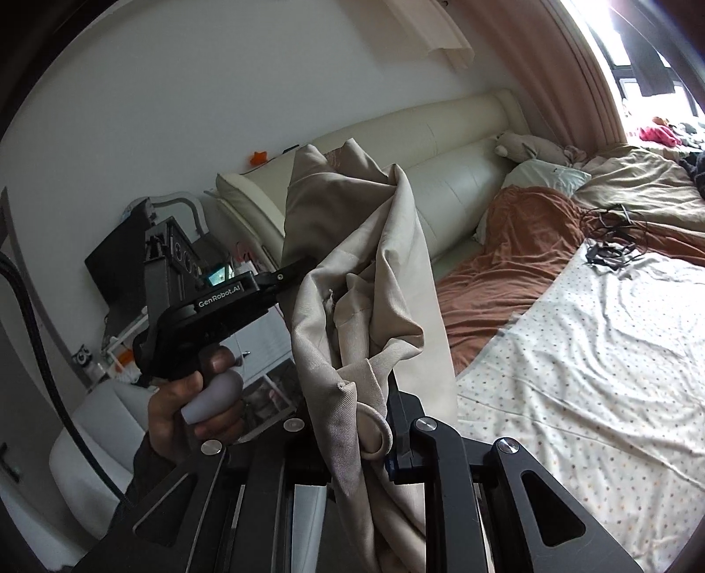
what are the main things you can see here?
a bed, beige cloth, grippers, a hand, cables, curtains
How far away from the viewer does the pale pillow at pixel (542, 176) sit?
878 millimetres
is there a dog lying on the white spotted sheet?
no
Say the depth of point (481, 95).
1170 millimetres
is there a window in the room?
yes
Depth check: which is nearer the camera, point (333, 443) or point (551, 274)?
point (333, 443)
